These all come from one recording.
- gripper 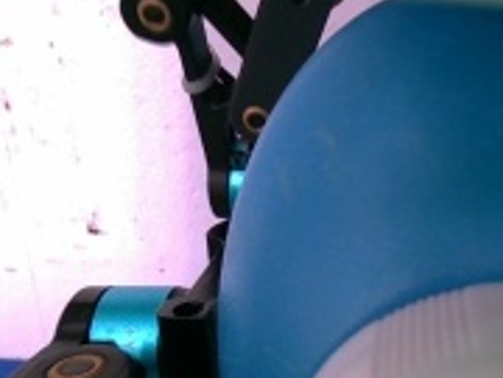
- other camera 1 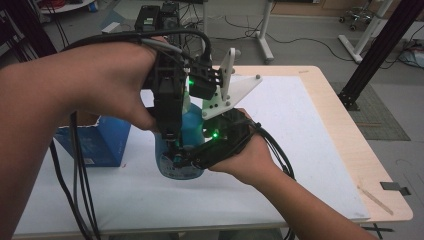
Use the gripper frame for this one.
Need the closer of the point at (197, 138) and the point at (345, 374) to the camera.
The point at (345, 374)
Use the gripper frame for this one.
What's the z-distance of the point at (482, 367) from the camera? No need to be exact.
Approx. 59mm
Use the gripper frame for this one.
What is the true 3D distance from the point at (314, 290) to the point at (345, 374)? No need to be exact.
Approx. 15mm
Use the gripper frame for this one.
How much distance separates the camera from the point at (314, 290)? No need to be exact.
Approx. 83mm
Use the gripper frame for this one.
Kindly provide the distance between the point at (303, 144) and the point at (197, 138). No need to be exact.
Approx. 246mm
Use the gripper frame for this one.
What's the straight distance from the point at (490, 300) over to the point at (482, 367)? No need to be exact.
Approx. 13mm
